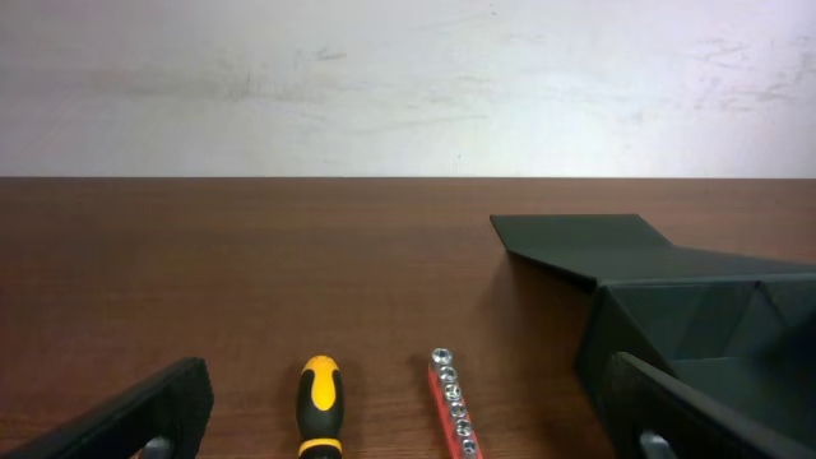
the yellow-and-black screwdriver in-plane gripper correction: 0.056 meters to the left / 0.133 meters down.
remaining gripper advance to the yellow-and-black screwdriver: 0.124 meters.
